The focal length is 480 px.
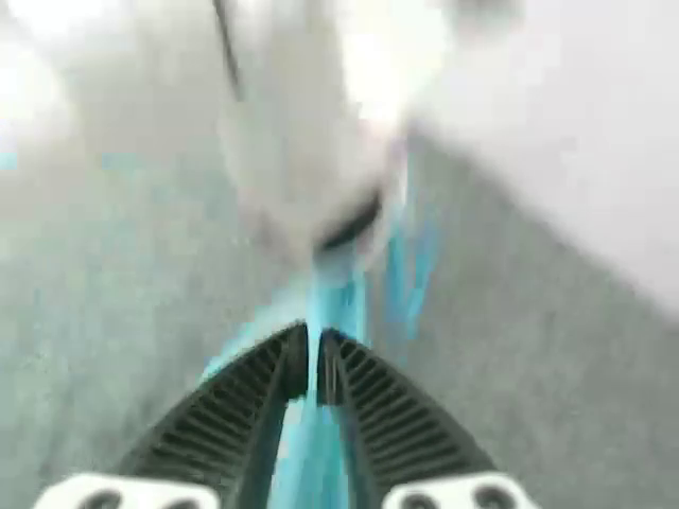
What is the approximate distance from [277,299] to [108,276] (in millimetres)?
110

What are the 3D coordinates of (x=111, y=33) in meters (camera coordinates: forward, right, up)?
(0.445, -0.220, 0.206)

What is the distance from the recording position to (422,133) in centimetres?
45.9

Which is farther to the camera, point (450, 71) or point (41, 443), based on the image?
point (450, 71)

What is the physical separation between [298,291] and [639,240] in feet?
0.937

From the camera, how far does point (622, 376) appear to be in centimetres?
35.7

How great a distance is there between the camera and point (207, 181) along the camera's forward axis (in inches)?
14.68

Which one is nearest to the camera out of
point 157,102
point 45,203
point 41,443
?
point 41,443

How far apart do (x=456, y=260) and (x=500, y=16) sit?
0.625 feet

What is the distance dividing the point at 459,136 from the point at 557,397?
239 mm

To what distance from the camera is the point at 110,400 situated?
0.272 meters

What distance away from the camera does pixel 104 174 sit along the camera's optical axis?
0.357 m

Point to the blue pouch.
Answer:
(340, 302)

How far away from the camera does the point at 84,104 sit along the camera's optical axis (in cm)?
39.0

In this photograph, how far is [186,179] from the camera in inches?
14.58

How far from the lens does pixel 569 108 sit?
377 mm

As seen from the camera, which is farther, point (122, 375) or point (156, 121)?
point (156, 121)

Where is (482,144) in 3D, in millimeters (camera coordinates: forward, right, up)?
(434, 121, 100)
